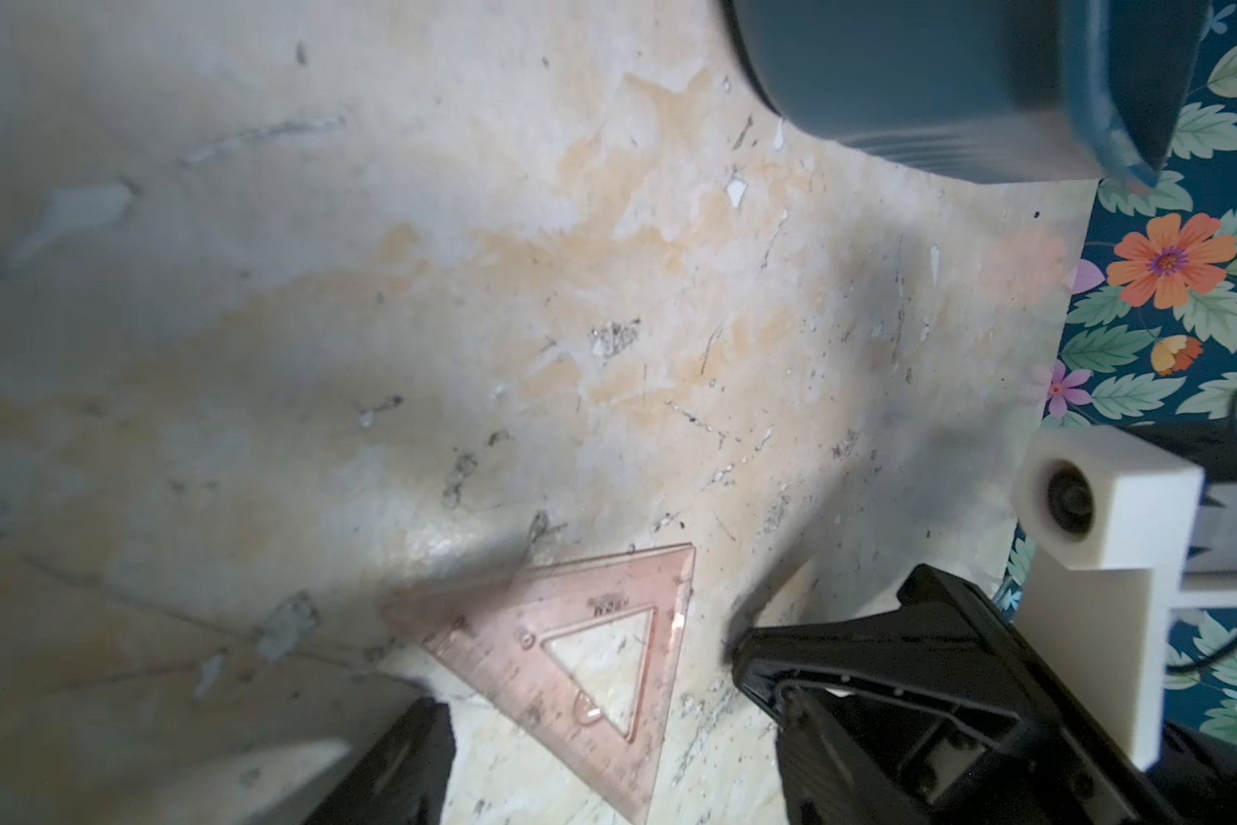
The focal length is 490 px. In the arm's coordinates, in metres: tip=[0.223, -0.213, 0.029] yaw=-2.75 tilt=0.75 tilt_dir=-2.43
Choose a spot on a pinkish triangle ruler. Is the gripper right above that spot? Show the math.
Pinkish triangle ruler: at (474, 646)
Spot straight below the gripper: (557, 657)
Error right in the picture ≈ -0.019 m
Error up in the picture ≈ 0.012 m
Picture right, in the arm's axes = (cos(yaw), sin(yaw)) = (cos(-2.75), sin(-2.75)) = (-0.924, -0.382)
Picture up, in the arm's axes = (-sin(yaw), cos(yaw)) = (0.382, -0.924)
Move = error right × picture right + error up × picture up = -0.019 × (-0.924, -0.382) + 0.012 × (0.382, -0.924) = (0.022, -0.004) m
New position = tip + move = (0.223, -0.213) + (0.022, -0.004) = (0.245, -0.217) m
Distance to move = √(0.022² + (-0.004)²) = 0.022 m
Lined up (within 0.02 m)? 0.022 ≥ 0.02, so no
